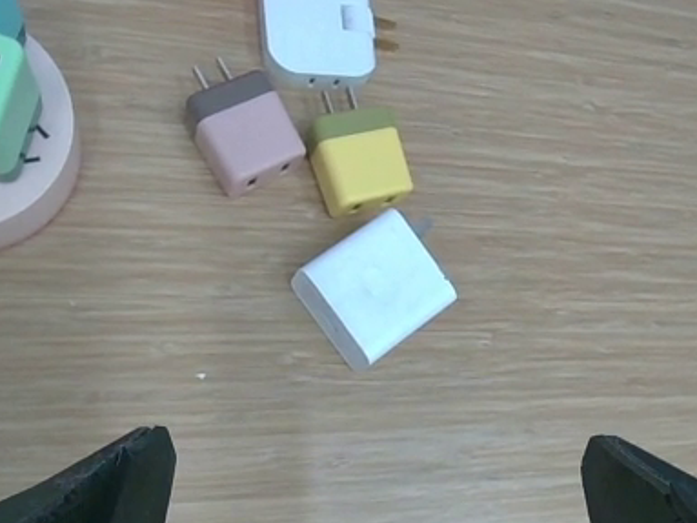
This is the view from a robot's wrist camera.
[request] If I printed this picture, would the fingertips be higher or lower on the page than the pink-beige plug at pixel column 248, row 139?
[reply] Lower
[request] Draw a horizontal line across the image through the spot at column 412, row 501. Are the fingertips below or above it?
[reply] Above
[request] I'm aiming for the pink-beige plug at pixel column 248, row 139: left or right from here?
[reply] Left
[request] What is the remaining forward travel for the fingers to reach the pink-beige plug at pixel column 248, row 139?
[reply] 7.9 in
